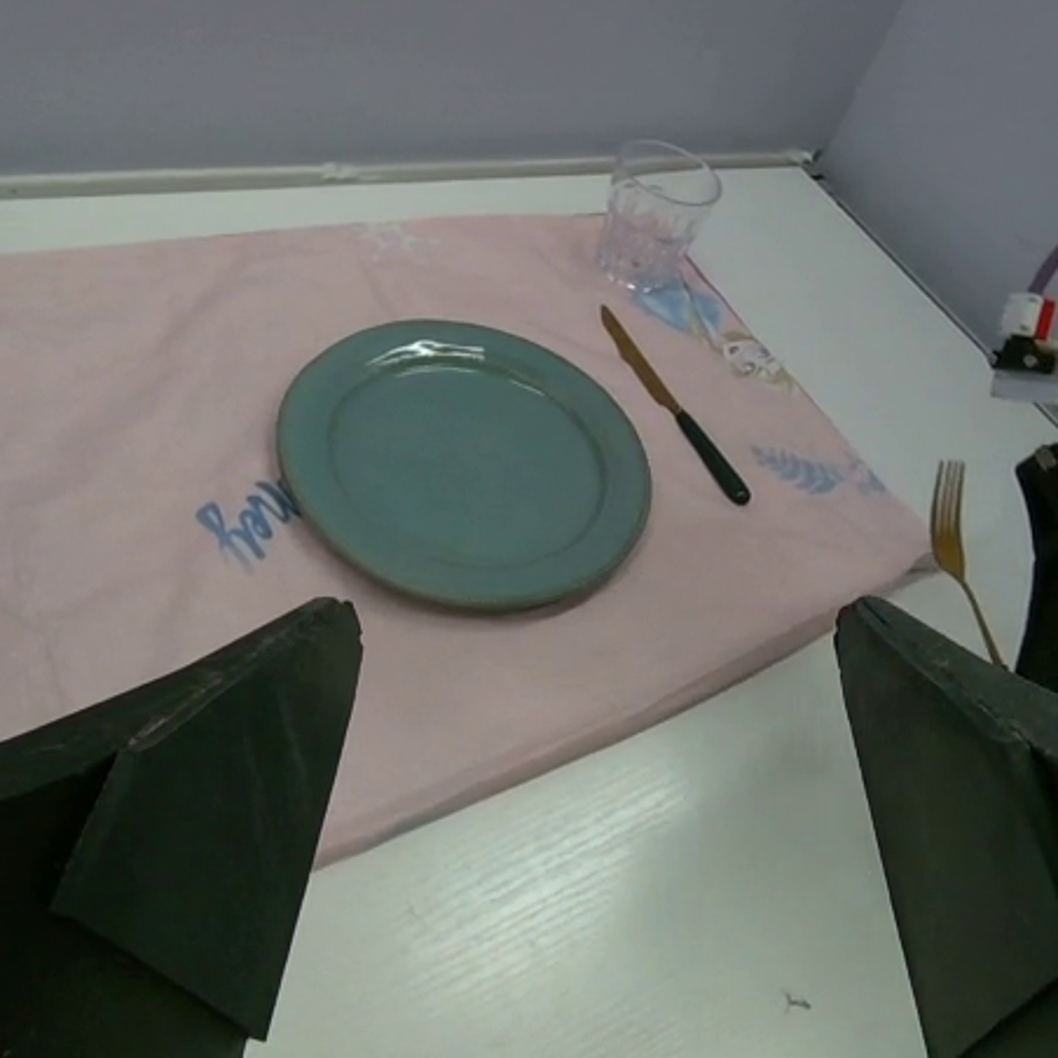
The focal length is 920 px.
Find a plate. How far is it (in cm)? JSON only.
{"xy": [452, 455], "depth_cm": 54.3}
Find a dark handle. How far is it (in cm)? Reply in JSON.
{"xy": [729, 478], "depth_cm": 61.2}
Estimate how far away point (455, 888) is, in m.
0.403
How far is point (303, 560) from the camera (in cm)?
47.0
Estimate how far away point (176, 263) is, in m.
0.577
